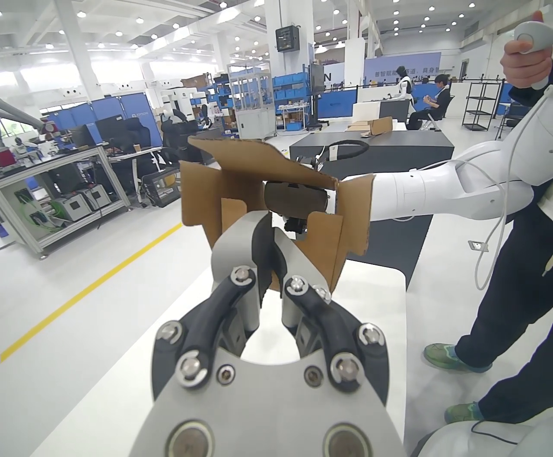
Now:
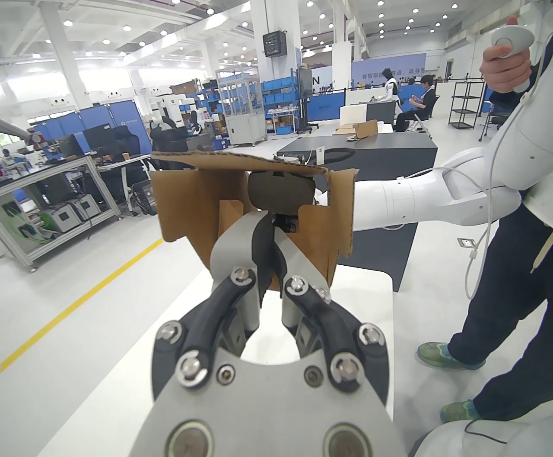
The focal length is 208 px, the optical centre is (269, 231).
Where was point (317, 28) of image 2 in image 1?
[330, 24]
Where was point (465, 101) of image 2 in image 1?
[480, 102]
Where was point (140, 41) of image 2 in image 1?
[152, 34]
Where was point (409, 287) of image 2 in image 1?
[417, 287]
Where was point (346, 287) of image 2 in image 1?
[356, 280]
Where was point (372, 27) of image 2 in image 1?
[386, 24]
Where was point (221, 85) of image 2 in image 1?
[232, 80]
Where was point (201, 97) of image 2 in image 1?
[212, 91]
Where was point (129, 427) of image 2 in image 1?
[139, 411]
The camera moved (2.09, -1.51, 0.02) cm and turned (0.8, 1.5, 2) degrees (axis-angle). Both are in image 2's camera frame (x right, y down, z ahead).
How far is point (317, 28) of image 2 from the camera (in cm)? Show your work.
Same point in image 1: (330, 24)
Lens distortion: too large to triangulate
Depth by eye: about 626.1 cm
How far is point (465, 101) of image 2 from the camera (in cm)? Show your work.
Same point in image 1: (480, 102)
Lens distortion: too large to triangulate
Depth by eye: about 470.2 cm
